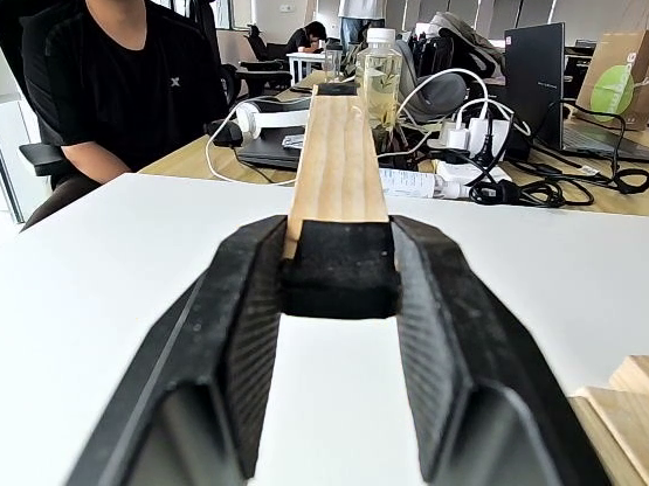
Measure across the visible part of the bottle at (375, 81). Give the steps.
Real span ≈ 6.4 cm
Endpoints: (356, 80), (399, 83)
Apparent span = √((399 − 356)² + (83 − 80)²) = 43 px
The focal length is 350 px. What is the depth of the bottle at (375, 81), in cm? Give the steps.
Distance = focal length × real span ÷ apparent span = 350 × 6.4 ÷ 43 = 52.1 cm
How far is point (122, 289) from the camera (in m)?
0.281
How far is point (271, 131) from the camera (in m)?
0.666
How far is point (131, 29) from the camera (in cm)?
86.9
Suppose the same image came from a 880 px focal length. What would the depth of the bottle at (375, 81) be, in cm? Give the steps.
Distance = focal length × real span ÷ apparent span = 880 × 6.4 ÷ 43 = 131.0 cm
